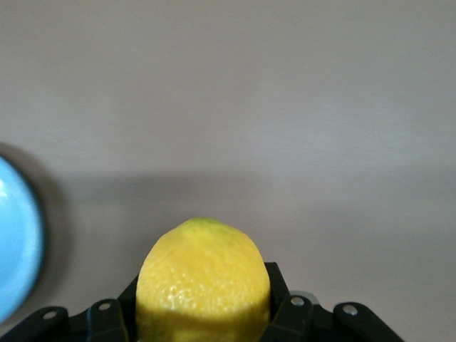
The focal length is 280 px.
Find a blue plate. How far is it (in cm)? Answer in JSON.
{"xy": [21, 222], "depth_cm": 26.8}
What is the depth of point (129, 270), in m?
0.28
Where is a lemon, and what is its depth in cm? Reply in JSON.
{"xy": [203, 288], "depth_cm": 11.1}
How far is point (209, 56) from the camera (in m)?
0.27
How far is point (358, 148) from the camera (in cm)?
26.8
